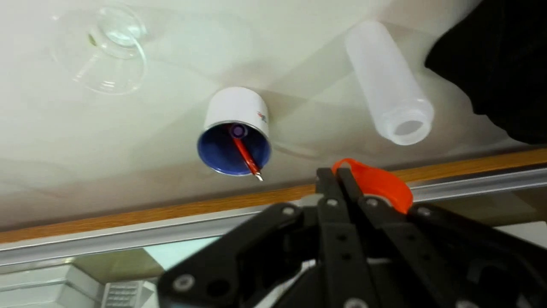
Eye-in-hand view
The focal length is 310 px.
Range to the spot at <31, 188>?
approx. 601 mm

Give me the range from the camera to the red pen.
approx. 417 mm

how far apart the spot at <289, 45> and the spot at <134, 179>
approx. 365 mm

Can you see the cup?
yes

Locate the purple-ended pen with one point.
<237, 130>

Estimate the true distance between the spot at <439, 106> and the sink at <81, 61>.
This image doesn't seem to have a sink in it.

